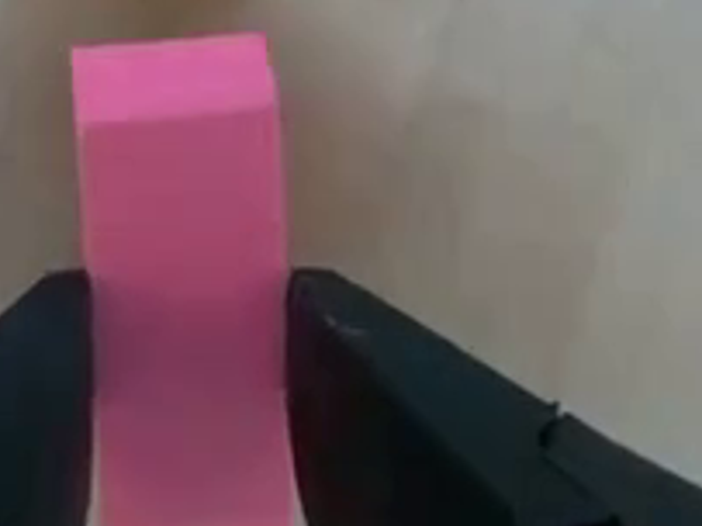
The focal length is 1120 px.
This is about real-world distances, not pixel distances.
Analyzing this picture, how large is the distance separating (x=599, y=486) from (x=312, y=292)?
3.8cm

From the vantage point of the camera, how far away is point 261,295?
10.6 centimetres

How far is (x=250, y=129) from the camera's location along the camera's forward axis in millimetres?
102

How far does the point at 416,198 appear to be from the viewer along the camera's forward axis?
120 millimetres

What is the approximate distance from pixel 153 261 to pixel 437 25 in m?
0.039

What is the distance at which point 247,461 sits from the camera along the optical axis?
0.359 ft

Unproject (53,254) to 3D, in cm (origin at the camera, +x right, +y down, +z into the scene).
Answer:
(-3.0, -0.1, 11.0)

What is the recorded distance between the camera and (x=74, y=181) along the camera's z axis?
4.31 inches

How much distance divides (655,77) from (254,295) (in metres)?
0.050

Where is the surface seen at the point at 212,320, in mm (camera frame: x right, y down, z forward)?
(-13, 5, 106)

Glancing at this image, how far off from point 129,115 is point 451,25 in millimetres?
36

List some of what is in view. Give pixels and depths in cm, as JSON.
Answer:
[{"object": "small pink eraser", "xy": [181, 257], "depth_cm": 10.4}]

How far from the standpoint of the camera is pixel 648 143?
0.414ft

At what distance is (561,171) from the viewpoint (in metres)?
0.124

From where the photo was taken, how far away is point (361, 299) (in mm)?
102
